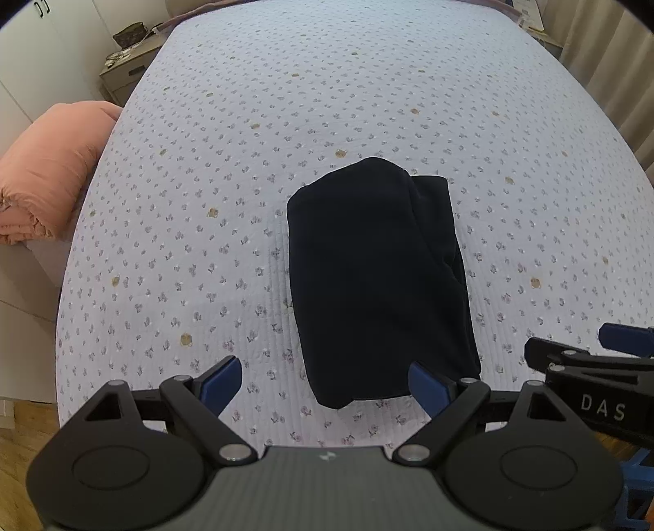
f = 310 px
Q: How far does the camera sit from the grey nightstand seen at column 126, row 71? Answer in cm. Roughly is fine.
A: About 112 centimetres.
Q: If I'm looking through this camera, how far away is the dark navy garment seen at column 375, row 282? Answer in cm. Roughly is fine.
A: About 38 centimetres.
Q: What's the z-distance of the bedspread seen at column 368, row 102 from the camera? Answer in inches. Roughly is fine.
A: About 24 inches.
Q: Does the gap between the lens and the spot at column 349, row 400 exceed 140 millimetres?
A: Yes.
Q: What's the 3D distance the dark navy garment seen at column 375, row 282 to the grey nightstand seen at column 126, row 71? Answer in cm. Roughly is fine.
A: About 190 centimetres.
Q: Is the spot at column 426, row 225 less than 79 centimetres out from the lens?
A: Yes.
